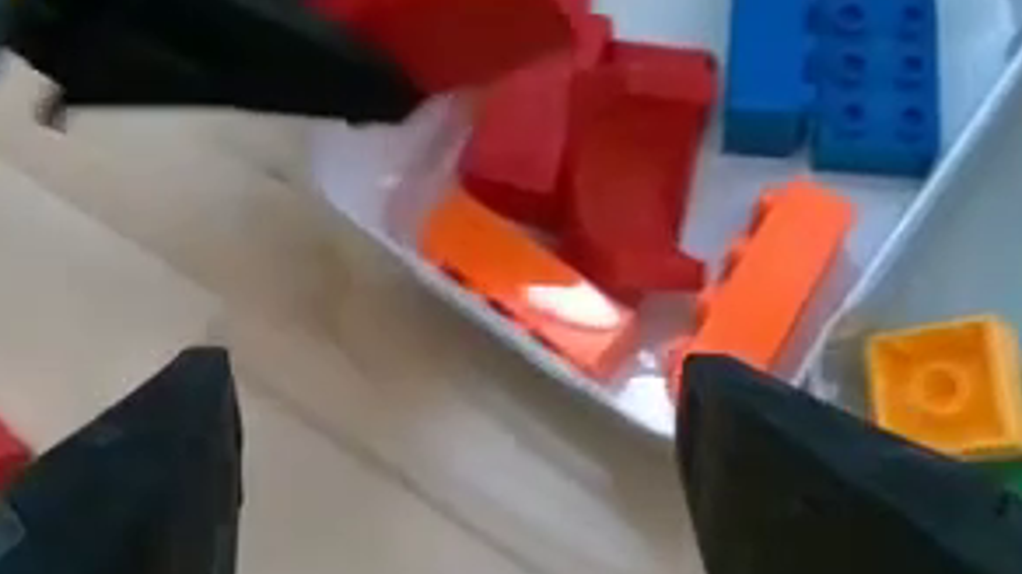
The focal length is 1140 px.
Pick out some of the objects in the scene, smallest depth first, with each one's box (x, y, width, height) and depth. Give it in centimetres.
1. orange block: [672, 178, 182, 204]; 29.6 cm
2. orange block: [420, 189, 214, 189]; 31.6 cm

